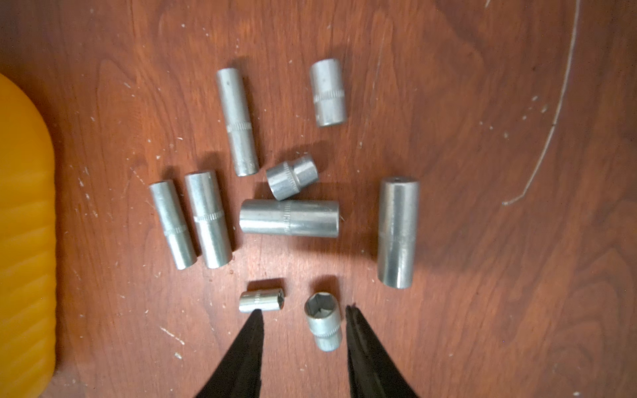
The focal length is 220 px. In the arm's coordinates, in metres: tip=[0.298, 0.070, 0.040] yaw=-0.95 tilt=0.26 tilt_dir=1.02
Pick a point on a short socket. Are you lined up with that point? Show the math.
Short socket: at (324, 325)
Going straight down, the gripper lands at: (316, 281)
Error right in the image ≈ 0.005 m
Error up in the image ≈ -0.011 m
Image right, in the arm's axes = (cos(yaw), sin(yaw)) = (cos(-0.95), sin(-0.95)) = (0.582, -0.813)
Image up, in the arm's axes = (-sin(yaw), cos(yaw)) = (0.813, 0.582)
Move = error right · image right + error up · image up = 0.005 · (0.582, -0.813) + (-0.011) · (0.813, 0.582) = (-0.006, -0.010) m
New position = tip + move = (0.298, 0.070) + (-0.006, -0.010) = (0.292, 0.060) m
Length of the move = √((-0.006)² + (-0.010)²) = 0.012 m
Lined up (within 0.02 m)? 0.012 < 0.02, so yes
